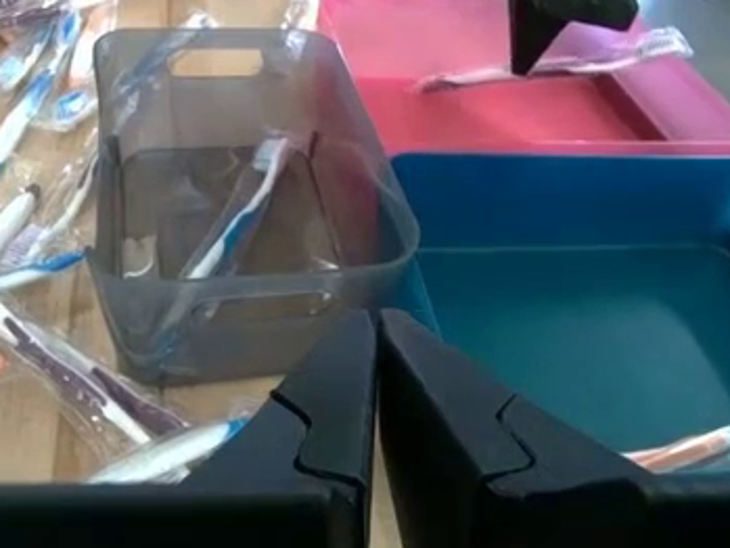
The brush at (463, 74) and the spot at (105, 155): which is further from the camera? the brush at (463, 74)
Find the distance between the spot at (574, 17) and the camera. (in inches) 16.1 in
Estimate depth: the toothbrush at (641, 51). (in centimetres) 52.1 cm
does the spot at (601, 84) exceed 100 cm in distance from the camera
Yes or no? no
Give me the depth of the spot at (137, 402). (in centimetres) 29.4 cm
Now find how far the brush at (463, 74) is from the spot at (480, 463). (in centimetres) 51.1 cm
